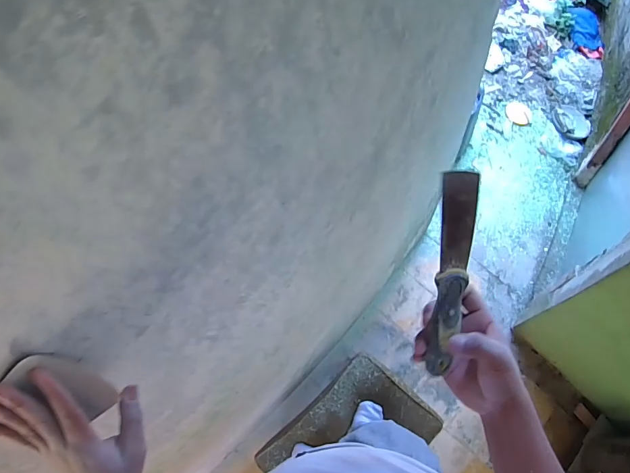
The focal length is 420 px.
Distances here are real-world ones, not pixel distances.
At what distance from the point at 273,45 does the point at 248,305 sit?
33.8 centimetres

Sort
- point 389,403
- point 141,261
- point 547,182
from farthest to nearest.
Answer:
point 547,182
point 389,403
point 141,261

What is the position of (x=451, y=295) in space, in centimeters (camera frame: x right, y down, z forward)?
(12.4, 5.1, 35.5)

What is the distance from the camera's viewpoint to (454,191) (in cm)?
32.9

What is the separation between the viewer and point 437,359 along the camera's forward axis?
1.223 ft

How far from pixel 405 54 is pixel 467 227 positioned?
230mm

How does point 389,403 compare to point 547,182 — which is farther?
point 547,182

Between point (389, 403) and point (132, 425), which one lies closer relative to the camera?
point (132, 425)

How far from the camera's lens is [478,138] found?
2.075 metres

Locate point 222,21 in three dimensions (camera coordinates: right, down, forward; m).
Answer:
(-0.044, -0.117, 0.199)

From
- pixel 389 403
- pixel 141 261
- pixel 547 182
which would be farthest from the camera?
pixel 547 182

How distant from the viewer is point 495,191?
1967 mm

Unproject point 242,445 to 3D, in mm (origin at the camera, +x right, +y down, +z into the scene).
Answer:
(-266, 888, 1588)

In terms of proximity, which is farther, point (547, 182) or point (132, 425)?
point (547, 182)

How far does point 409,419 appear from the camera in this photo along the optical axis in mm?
1341

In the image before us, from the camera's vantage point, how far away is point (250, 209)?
359mm

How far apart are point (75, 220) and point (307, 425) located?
1.287 m

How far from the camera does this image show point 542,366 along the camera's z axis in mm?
1635

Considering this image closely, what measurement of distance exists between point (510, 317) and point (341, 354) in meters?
0.794

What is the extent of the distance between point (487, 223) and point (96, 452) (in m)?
1.936

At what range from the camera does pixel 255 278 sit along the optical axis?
1.558ft

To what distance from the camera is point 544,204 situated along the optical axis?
188.8cm

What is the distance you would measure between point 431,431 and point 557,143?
160.3 centimetres
